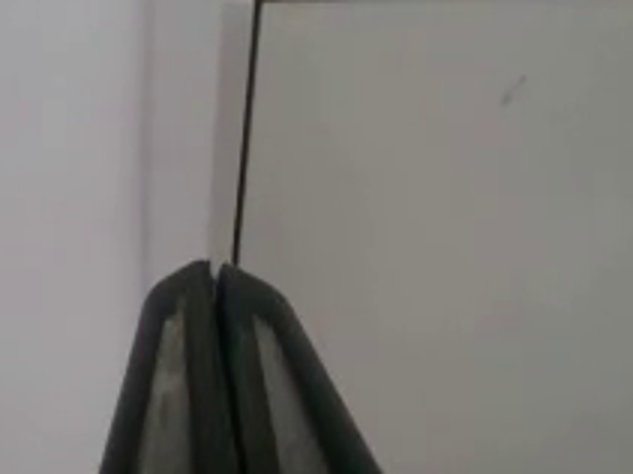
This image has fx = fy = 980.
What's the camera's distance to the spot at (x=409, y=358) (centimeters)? about 34.0 cm
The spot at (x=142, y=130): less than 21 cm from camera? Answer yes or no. no
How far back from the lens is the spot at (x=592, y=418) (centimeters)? about 38.3 cm
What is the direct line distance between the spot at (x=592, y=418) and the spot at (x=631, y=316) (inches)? about 2.0 in
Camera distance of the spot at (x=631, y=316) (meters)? about 0.354 m
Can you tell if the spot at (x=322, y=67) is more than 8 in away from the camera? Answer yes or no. yes
